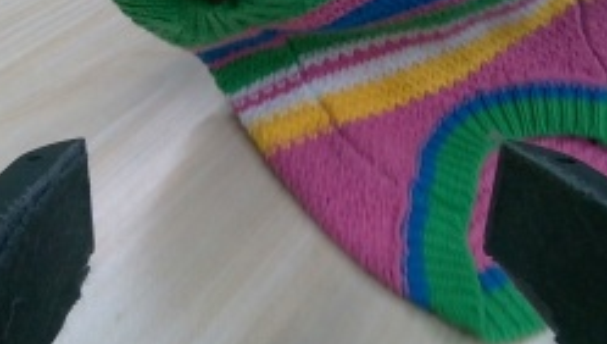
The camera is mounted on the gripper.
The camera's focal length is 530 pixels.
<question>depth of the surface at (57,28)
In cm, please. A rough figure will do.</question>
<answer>24 centimetres.</answer>
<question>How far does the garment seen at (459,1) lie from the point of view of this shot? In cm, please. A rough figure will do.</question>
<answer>19 centimetres.</answer>
